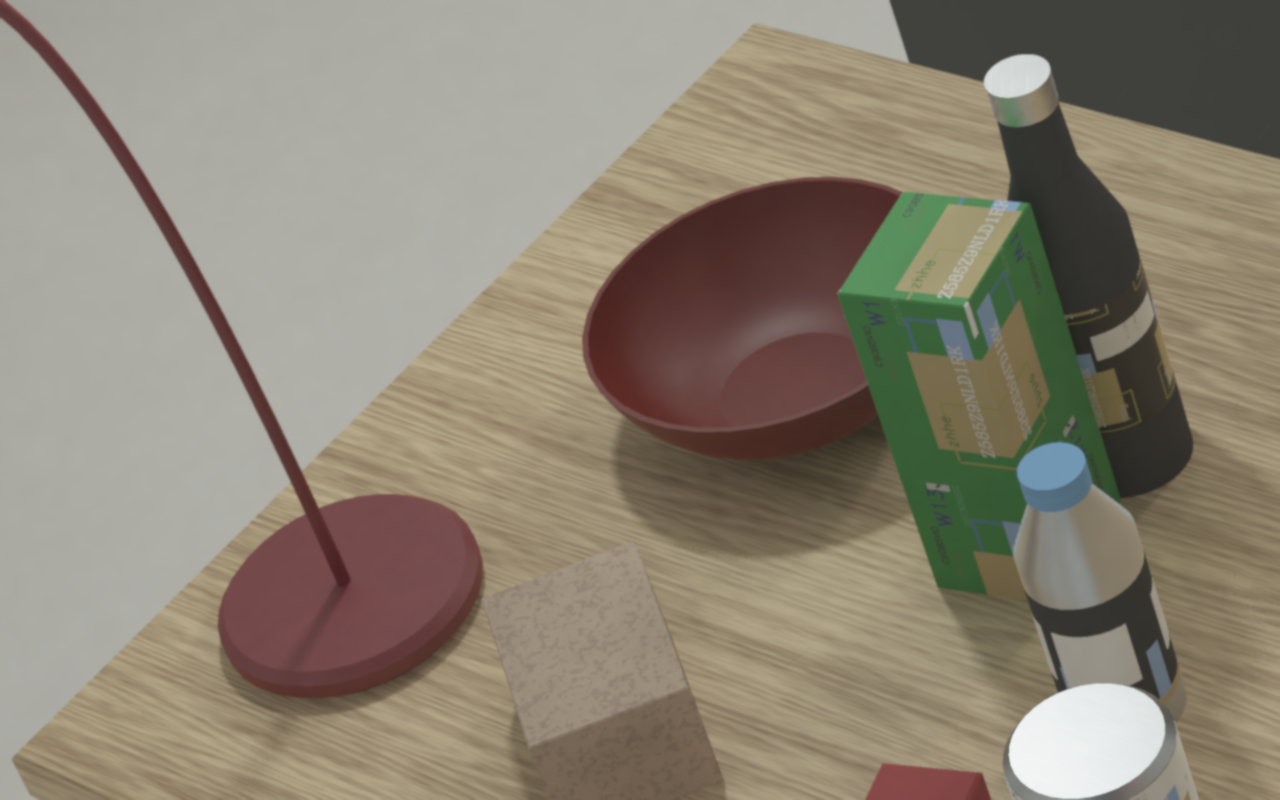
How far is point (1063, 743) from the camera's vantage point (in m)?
2.124

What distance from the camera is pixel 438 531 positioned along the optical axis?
2493mm

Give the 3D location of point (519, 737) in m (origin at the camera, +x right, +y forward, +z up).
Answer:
(-0.056, 2.391, -0.158)

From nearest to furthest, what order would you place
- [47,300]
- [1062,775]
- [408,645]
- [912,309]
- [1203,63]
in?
[1062,775] < [912,309] < [408,645] < [1203,63] < [47,300]

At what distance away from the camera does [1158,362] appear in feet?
7.750

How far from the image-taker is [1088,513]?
7.225 ft

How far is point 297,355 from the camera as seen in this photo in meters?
3.803

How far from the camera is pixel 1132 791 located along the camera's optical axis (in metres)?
2.096

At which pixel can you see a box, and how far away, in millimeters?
[601,683], 2309 millimeters

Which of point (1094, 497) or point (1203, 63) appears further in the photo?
point (1203, 63)

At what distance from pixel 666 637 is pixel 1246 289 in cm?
36.5

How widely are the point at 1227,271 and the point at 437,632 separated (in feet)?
1.397

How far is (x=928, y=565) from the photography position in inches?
94.47

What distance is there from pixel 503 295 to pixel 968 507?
1.317 ft

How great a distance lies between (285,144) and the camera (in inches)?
158.05

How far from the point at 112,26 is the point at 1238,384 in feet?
6.380

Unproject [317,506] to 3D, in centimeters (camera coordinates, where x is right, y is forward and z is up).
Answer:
(-15.5, 245.3, -5.1)

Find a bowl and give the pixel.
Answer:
(741, 321)

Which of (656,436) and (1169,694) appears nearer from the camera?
(1169,694)
